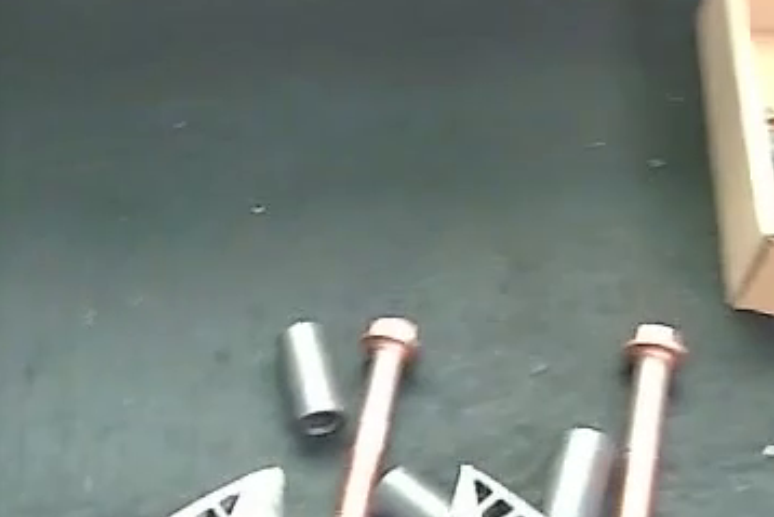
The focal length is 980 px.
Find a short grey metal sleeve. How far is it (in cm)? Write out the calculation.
Pixel: (305, 364)
Edges: (292, 325), (324, 433)
Size in pixels = sqrt((324 - 292)^2 + (433 - 325)^2) = 113 px
True size ≈ 3.5 cm
Depth = focal length * true size / size in pixels = 980 * 3.5 / 113 = 30.4 cm
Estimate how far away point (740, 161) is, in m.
0.339
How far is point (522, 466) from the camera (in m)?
0.305
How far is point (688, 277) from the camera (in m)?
0.345
